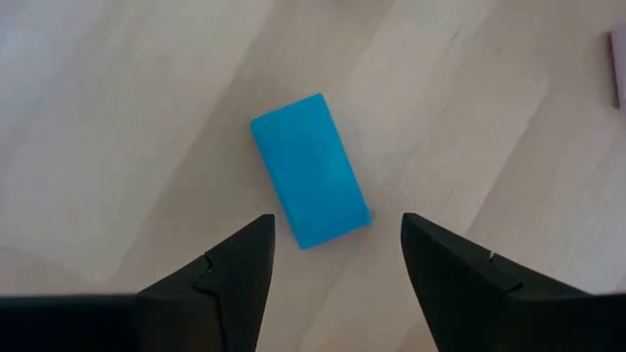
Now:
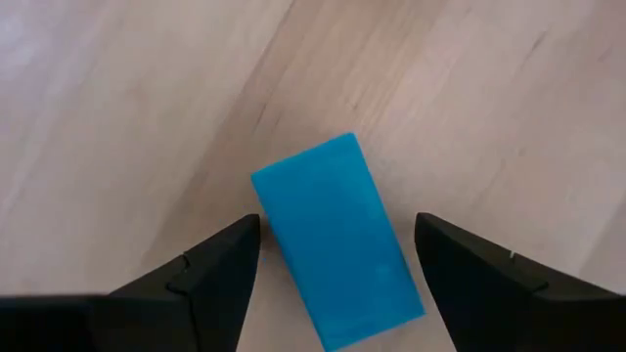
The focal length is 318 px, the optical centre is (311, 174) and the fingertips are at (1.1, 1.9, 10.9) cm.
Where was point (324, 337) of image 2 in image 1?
[299, 236]
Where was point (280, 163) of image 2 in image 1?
[271, 112]
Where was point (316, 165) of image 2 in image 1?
[296, 116]
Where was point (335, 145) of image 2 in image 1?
[309, 103]
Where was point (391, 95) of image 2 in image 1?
[351, 70]
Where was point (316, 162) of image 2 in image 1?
[296, 114]
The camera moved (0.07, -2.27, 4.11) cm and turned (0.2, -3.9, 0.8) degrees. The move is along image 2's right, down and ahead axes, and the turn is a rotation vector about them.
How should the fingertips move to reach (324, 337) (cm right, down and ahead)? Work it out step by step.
Same point in image 1: (299, 236)
Lens distortion: small
Corrected for the turn = (299, 236) rotated by (-0.2, 3.9, -0.8) degrees = (322, 237)
Disparity in y = 237 - 337 = -100 px
Pixels from centre = 237 - 174 = 63 px
Depth = (focal length * move down - pixels from centre * move ahead) / disparity = (318 * (-2.27) - 63 * 4.11) / (-100) = (-721.86 - 258.93) / (-100) = -980.79 / (-100) = 9.8 cm
Right of the camera = (x - centre x) * depth / focal length = (324 - 311) * 9.8 / 318 = 0.4 cm
Down from the camera = (y - centre y) * depth / focal length = (337 - 174) * 9.8 / 318 = 5.0 cm
Offset = (right, down, depth) - fingertips = (0.4, 5.0, 9.8) - (1.1, 1.9, 10.9) = (-0.7, 3.1, -1.1) cm
Between the fingers? no
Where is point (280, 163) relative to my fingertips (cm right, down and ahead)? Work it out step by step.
Same point in image 1: (271, 112)
Lens distortion: small
Corrected for the turn = (271, 112) rotated by (-0.2, 3.9, -0.8) degrees = (292, 114)
Disparity in y = 114 - 163 = -49 px
Pixels from centre = 114 - 174 = -60 px
Depth = (focal length * move down - pixels from centre * move ahead) / disparity = (318 * (-2.27) - (-60) * 4.11) / (-49) = (-721.86 - (-246.6)) / (-49) = -475.26 / (-49) = 9.7 cm
Right of the camera = (x - centre x) * depth / focal length = (280 - 311) * 9.7 / 318 = -0.9 cm
Down from the camera = (y - centre y) * depth / focal length = (163 - 174) * 9.7 / 318 = -0.3 cm
Offset = (right, down, depth) - fingertips = (-0.9, -0.3, 9.7) - (1.1, 1.9, 10.9) = (-2.0, -2.2, -1.2) cm
Between the fingers? no
